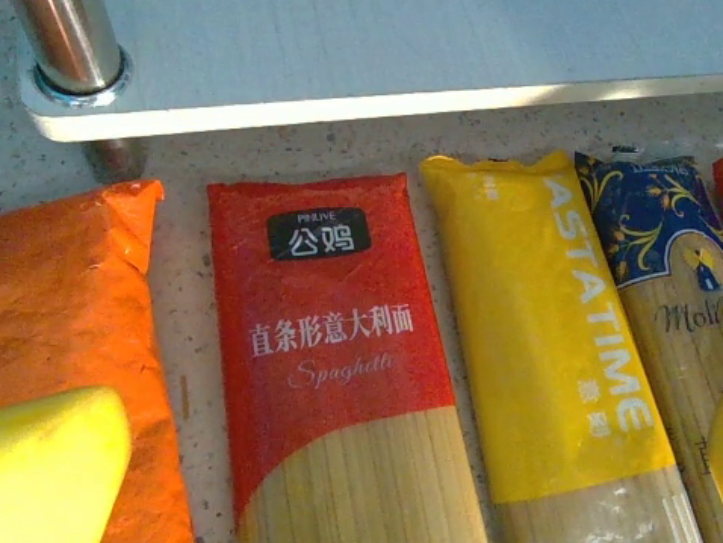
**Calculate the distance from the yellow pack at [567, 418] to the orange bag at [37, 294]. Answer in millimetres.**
192mm

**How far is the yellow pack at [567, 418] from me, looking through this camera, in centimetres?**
22.8cm

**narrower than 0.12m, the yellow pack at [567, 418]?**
yes

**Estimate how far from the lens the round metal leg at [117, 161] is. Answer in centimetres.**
23.2cm

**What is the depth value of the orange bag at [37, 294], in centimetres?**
18.5cm

